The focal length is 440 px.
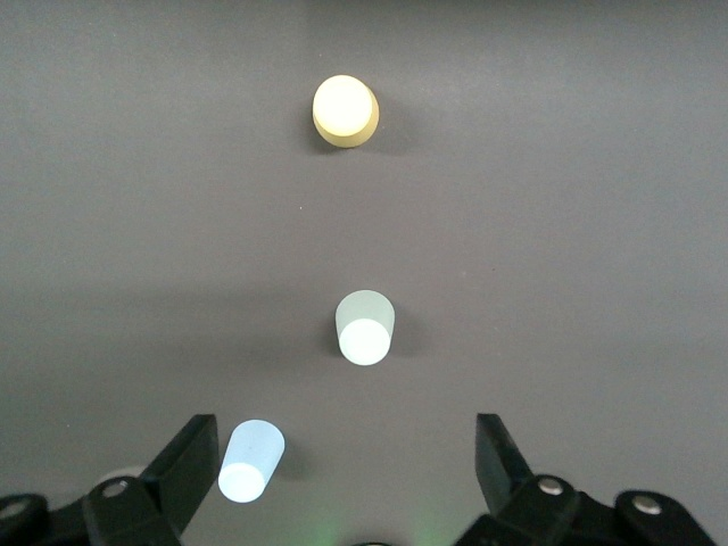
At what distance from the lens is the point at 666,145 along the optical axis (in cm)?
51.8

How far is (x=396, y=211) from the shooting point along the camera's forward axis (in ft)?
1.764

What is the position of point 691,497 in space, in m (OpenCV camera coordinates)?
(0.477, 0.328, 0.643)

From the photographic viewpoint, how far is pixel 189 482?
128 mm

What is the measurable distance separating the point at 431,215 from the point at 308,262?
16.3 cm

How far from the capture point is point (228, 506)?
2.125ft

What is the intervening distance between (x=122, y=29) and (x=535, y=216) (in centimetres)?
52.4

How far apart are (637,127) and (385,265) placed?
339mm

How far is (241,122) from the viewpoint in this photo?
51.1cm

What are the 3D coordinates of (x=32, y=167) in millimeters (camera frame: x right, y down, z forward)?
(-402, -129, 524)

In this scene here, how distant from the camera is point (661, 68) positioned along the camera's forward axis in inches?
19.57

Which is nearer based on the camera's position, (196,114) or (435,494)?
(196,114)

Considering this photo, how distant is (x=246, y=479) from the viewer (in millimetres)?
533

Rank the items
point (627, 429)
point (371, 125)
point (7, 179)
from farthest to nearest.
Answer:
1. point (627, 429)
2. point (7, 179)
3. point (371, 125)

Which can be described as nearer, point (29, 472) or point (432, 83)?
point (432, 83)

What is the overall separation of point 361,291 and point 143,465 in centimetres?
40.9

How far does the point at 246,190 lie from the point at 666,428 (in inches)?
25.81

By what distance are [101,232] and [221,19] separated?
0.291 meters

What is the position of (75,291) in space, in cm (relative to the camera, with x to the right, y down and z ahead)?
(-37.6, 2.2, 56.2)

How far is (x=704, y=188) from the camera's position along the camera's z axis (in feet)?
1.741

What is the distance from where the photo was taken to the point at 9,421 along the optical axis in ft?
1.998

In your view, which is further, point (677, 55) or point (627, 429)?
point (627, 429)

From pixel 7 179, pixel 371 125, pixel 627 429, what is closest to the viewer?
pixel 371 125
